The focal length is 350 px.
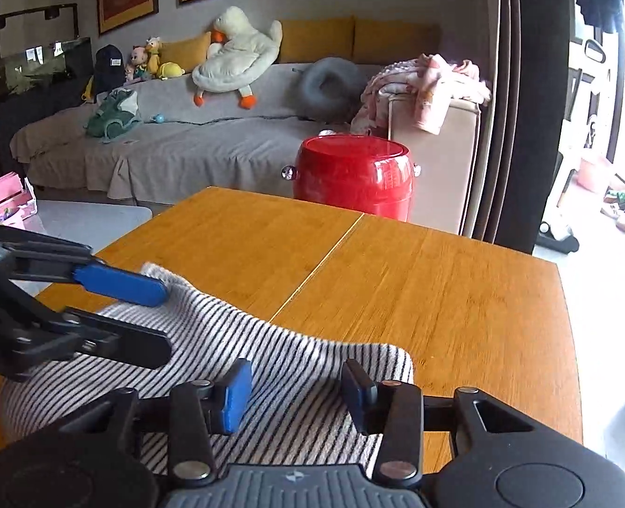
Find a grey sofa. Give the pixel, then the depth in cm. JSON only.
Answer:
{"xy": [178, 141], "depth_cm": 132.7}

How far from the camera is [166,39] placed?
73.56 inches

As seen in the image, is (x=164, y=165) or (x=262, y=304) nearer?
(x=262, y=304)

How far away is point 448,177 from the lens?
2.861 feet

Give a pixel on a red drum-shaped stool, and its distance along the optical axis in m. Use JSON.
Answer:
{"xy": [354, 176], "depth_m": 0.651}

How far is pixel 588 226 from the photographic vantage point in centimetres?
183.5

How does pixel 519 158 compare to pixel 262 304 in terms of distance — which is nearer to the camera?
pixel 262 304

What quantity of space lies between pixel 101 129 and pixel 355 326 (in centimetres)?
194.6

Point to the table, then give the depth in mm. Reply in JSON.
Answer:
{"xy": [431, 287], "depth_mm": 331}

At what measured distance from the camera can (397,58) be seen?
56.47 inches

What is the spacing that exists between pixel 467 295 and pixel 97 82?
2761 millimetres

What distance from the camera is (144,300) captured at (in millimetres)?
207

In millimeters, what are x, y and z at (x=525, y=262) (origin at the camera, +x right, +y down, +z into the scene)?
(260, 5, 370)

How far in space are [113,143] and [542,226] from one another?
7.202 feet

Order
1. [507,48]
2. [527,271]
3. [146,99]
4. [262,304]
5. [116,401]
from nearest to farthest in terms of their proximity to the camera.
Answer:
[116,401] < [262,304] < [527,271] < [507,48] < [146,99]

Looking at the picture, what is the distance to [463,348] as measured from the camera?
25.9cm

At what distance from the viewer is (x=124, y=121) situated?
1.692 m

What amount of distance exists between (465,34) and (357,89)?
0.634 m

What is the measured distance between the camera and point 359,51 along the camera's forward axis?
1478mm

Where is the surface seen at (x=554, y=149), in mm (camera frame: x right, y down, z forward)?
(991, -451, 1138)
